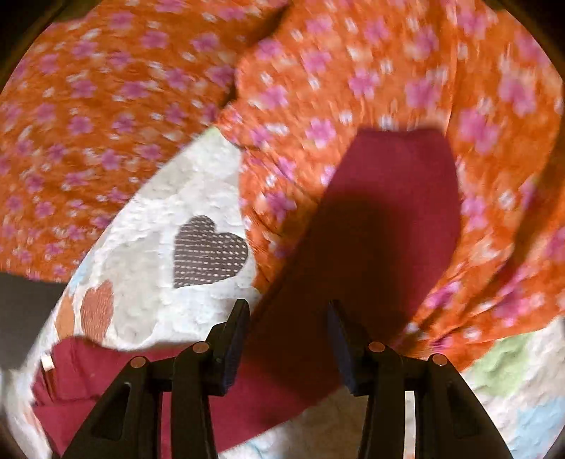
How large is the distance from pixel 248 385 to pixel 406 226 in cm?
14.9

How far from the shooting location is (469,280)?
0.344 ft

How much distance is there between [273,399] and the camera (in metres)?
0.119

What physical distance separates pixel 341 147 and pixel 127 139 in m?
0.262

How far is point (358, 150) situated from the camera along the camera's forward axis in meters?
0.151

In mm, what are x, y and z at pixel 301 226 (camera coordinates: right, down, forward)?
(13, -16, 157)

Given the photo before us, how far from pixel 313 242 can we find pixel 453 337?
0.124 m

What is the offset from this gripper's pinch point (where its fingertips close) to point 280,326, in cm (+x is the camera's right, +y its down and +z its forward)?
(-0.3, 1.5, 0.7)

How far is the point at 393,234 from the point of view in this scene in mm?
131

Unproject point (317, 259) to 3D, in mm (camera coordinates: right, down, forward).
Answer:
(22, 8, 145)

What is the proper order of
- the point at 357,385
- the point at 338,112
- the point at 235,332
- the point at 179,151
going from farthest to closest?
the point at 179,151
the point at 338,112
the point at 235,332
the point at 357,385

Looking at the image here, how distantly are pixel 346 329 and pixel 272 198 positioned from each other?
0.123 metres

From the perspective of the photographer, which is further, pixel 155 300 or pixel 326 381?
pixel 155 300

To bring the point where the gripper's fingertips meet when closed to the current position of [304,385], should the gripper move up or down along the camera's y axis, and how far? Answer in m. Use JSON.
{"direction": "down", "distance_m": 0.052}

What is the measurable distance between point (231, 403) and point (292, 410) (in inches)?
1.65

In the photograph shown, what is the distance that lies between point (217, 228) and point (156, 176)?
159 millimetres

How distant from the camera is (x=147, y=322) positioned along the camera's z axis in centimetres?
15.7

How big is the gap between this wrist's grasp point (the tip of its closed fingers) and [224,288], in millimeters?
58

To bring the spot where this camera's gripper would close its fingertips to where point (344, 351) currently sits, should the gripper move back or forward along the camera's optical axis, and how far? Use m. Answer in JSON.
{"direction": "back", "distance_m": 0.049}

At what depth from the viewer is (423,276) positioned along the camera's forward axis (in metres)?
0.121

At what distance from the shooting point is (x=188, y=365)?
0.064m

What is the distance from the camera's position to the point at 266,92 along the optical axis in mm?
170

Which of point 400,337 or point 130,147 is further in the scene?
point 130,147

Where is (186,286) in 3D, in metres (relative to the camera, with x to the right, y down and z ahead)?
(-0.081, 0.032, 0.167)

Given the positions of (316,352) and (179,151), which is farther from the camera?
(179,151)

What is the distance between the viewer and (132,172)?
9.43 inches

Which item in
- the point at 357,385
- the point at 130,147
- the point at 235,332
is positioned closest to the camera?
the point at 357,385
